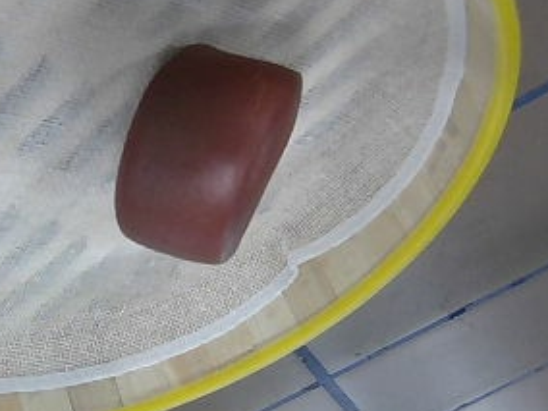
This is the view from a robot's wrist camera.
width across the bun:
1.7 in
